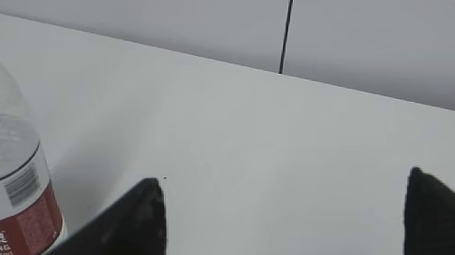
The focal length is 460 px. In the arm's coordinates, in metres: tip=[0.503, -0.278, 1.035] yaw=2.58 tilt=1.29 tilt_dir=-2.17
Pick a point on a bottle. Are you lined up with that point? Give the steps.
Bottle: pixel (27, 224)
Where the gripper would land if it went straight down: below the picture
Offset right in the picture ~ -0.151 m
Offset up in the picture ~ 0.120 m
Picture right, in the arm's axes = (cos(yaw), sin(yaw)) = (cos(2.58), sin(2.58)) = (-0.846, 0.533)
Picture up, in the arm's axes = (-sin(yaw), cos(yaw)) = (-0.533, -0.846)
Move = offset right * picture right + offset up * picture up = -0.151 * (-0.846, 0.533) + 0.120 * (-0.533, -0.846) = (0.064, -0.182) m
Goal = tip + move = (0.503, -0.278) + (0.064, -0.182) = (0.567, -0.460) m
Length of the move = sqrt(0.064**2 + (-0.182)**2) = 0.193 m
Lined up (within 0.02 m)? 0.193 >= 0.02, so no
